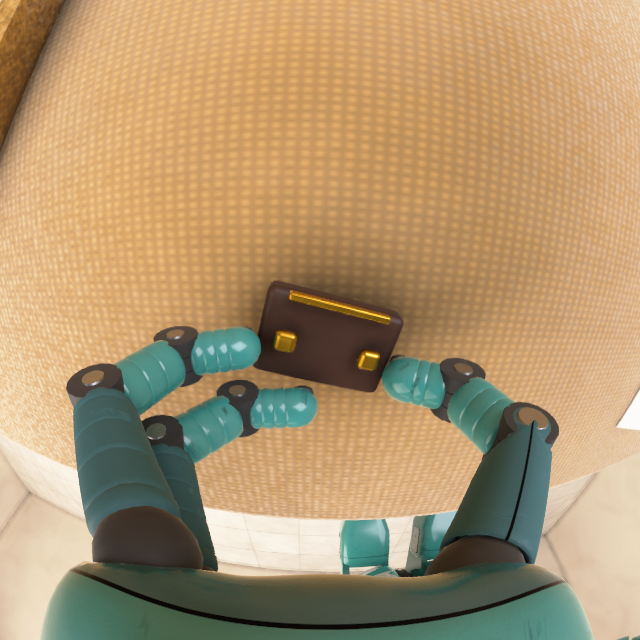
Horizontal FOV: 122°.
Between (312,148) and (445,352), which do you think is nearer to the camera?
(312,148)

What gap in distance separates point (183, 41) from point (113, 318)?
0.140 meters

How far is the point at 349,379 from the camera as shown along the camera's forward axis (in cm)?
11.9

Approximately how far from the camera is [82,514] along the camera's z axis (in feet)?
5.567

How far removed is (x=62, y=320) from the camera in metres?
0.132

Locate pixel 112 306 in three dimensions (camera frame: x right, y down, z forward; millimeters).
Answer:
(-106, -7, 129)

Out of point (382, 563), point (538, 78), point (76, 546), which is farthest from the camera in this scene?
point (76, 546)

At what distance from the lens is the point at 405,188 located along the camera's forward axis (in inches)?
4.29

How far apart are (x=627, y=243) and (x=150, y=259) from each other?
10.42 inches

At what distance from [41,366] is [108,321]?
91mm

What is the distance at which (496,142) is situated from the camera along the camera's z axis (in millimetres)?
99

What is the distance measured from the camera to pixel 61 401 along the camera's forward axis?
157 mm

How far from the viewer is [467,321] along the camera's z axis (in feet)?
0.427

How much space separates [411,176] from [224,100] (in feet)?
0.270

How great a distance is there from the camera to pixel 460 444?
161 mm

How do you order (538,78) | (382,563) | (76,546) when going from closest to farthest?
(538,78) < (382,563) < (76,546)

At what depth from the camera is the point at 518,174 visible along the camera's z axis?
10.3 centimetres

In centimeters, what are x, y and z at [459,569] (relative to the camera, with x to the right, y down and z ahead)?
(2.2, 3.9, 3.2)

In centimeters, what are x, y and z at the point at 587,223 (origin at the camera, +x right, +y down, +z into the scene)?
(14.1, -5.1, 10.9)

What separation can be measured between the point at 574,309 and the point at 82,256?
10.49 inches

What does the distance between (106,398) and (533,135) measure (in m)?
0.185

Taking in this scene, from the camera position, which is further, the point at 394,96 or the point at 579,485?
the point at 579,485

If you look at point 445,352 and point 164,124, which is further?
point 445,352
